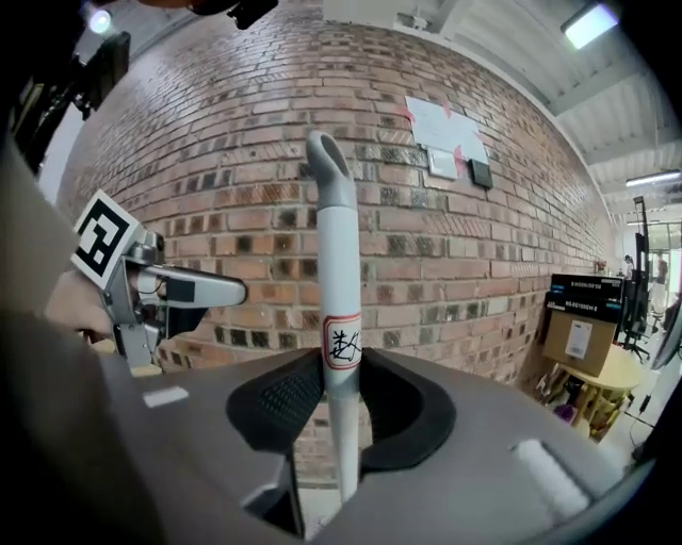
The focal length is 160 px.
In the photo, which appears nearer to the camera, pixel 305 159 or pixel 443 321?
pixel 305 159

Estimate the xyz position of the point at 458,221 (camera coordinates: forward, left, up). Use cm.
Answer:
(37.4, -31.6, 13.2)

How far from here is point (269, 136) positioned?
33.6 centimetres

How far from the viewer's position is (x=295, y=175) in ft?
1.14

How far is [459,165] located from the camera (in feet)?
1.20

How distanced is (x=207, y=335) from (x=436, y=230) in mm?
680

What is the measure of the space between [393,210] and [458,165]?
0.28m

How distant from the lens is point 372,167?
0.36 meters

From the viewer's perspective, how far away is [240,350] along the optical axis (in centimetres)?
36.0

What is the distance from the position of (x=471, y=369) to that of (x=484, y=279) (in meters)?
0.31

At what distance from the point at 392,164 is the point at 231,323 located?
57.8 cm

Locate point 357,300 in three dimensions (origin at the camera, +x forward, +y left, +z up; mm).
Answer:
(93, -9, -18)

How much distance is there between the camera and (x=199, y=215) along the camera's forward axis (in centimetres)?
33.5

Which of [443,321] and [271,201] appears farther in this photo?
[443,321]

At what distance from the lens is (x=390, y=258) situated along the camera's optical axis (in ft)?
1.21

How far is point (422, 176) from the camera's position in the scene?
363mm
